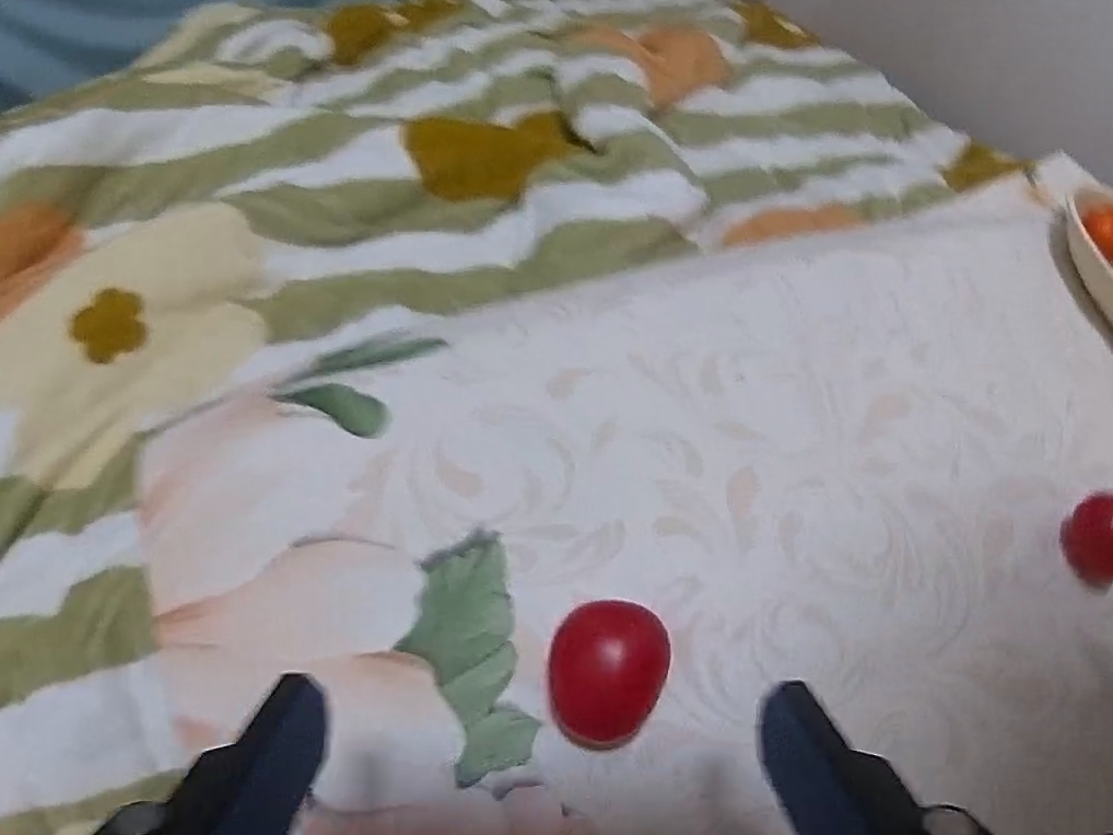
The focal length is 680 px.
> 1.2cm wide hole, the small red cherry tomato at (608, 660) pass or not
[a] Yes
[b] No
[b]
> What's the depth of the small red cherry tomato at (608, 660) in this frame?
[a] 10cm
[b] 15cm
[b]
